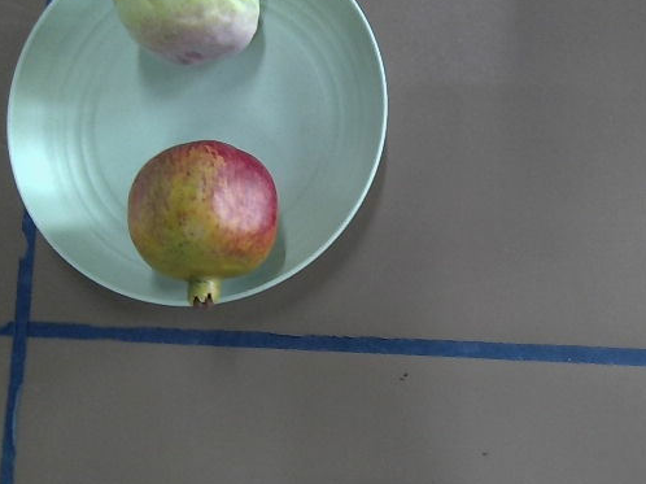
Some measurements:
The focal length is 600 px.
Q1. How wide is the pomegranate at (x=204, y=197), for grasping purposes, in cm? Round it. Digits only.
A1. 8

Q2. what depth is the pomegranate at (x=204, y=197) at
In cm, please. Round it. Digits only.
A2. 29

